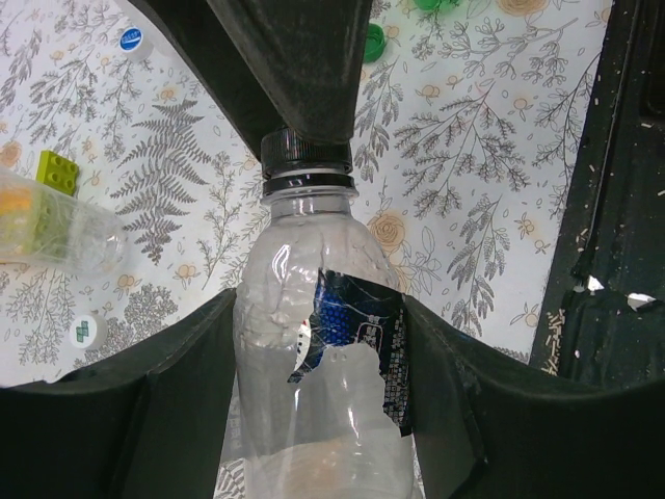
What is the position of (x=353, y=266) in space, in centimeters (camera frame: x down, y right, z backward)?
(0.4, 0.8, -11.2)

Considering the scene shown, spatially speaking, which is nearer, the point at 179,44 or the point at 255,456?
the point at 255,456

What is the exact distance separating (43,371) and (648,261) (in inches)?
18.85

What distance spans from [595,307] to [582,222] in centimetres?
5.8

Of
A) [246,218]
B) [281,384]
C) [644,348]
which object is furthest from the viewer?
[246,218]

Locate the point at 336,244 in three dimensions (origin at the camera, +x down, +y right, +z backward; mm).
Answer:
(-2, 3, -115)

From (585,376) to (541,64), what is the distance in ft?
0.74

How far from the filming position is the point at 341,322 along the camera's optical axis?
0.11m

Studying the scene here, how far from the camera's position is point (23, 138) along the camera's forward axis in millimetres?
426

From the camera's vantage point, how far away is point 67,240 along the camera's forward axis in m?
0.30

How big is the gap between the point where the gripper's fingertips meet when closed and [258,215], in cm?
20.0

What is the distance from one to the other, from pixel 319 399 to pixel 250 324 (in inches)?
1.10

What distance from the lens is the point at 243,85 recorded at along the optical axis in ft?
0.50

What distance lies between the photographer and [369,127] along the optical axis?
0.33 metres

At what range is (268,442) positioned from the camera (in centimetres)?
10.9

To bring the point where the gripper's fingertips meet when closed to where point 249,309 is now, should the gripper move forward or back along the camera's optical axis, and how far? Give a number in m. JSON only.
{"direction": "back", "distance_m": 0.032}

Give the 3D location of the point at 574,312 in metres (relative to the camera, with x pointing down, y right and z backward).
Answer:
(0.039, 0.167, -0.270)

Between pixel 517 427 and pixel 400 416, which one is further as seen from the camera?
pixel 400 416

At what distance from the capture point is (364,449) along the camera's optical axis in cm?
10.7

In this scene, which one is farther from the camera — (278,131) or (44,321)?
(44,321)

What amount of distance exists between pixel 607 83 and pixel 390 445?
31.4cm

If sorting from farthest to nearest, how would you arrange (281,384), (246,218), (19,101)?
(19,101)
(246,218)
(281,384)

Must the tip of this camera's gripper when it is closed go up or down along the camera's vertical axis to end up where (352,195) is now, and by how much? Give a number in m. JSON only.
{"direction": "up", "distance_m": 0.036}

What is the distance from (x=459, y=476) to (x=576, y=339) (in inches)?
8.93

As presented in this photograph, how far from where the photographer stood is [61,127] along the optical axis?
0.41 metres

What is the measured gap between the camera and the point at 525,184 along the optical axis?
0.948 ft

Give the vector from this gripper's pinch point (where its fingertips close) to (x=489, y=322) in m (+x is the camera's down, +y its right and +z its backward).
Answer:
(0.029, 0.113, -0.125)
